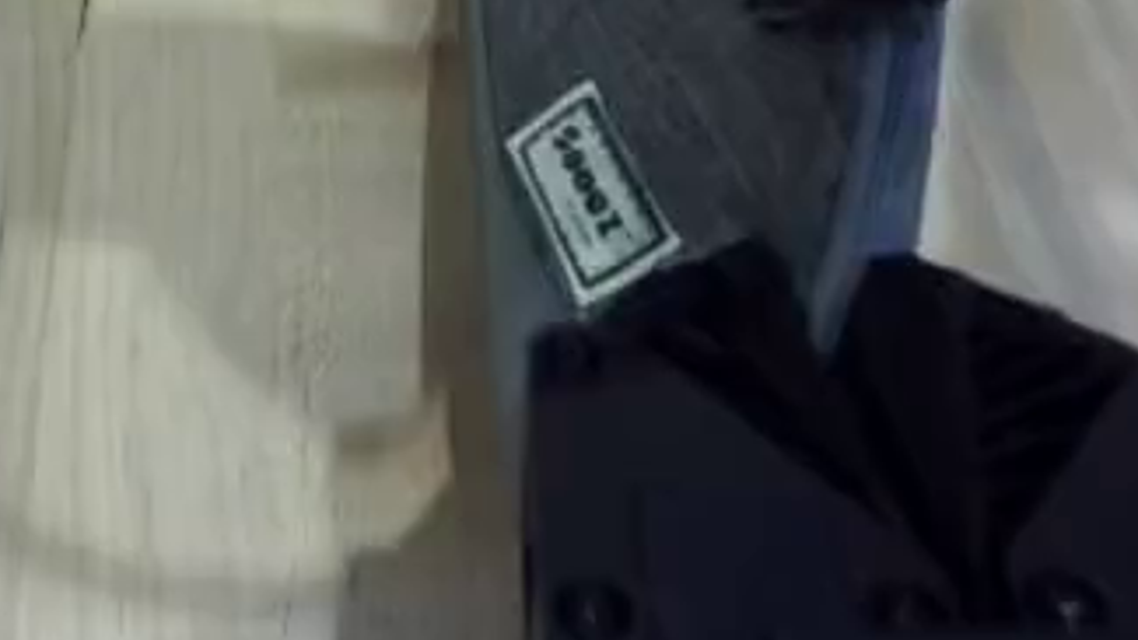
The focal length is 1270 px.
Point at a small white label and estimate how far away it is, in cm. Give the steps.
Location: (607, 232)
Edges: (540, 219), (632, 169)
Span in pixels = sqrt((632 - 540)^2 + (219 - 169)^2) = 105 px
Real span: about 1.7 cm
Distance from the camera = focal length * real span / span in pixels = 1270 * 1.7 / 105 = 20.6 cm
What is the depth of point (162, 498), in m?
0.242
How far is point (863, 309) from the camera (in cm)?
18.1
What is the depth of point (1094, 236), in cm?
33.1
